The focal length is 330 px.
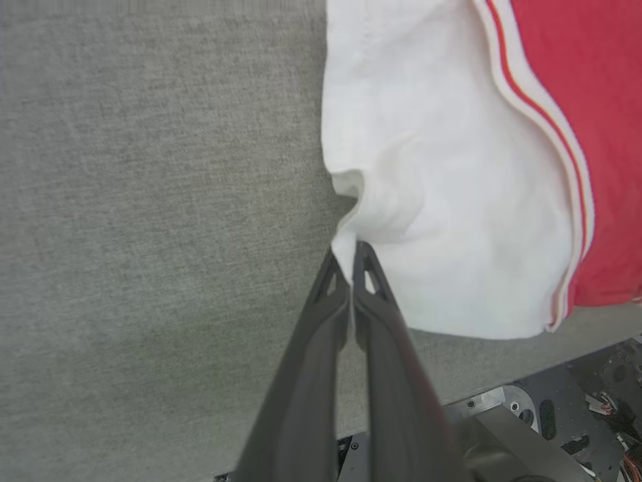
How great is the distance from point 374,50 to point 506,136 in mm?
62

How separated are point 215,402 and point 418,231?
106 millimetres

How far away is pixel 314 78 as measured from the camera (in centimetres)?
11.3

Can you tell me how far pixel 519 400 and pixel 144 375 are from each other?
42.7 centimetres

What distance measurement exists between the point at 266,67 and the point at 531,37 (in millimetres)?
104

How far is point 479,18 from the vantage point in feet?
0.37

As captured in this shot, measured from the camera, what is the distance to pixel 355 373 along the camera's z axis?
0.14 metres

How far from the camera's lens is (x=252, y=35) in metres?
0.11

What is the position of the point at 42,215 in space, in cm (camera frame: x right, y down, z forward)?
(-9.0, -0.8, 10.7)

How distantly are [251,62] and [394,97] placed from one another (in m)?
0.05

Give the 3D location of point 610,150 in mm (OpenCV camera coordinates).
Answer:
(129, -40, 135)

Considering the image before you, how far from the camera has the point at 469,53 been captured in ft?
0.38

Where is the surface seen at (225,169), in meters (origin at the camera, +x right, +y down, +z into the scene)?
(-0.033, -0.025, 0.114)

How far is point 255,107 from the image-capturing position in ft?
0.37

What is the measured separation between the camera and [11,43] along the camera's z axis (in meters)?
0.10

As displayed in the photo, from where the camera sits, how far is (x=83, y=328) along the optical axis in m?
0.12

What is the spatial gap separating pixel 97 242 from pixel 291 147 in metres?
0.07

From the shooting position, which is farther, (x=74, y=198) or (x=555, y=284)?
(x=555, y=284)

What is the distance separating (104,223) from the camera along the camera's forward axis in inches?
4.37

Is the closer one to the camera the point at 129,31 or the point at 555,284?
the point at 129,31

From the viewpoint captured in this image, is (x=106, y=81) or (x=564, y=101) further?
(x=564, y=101)
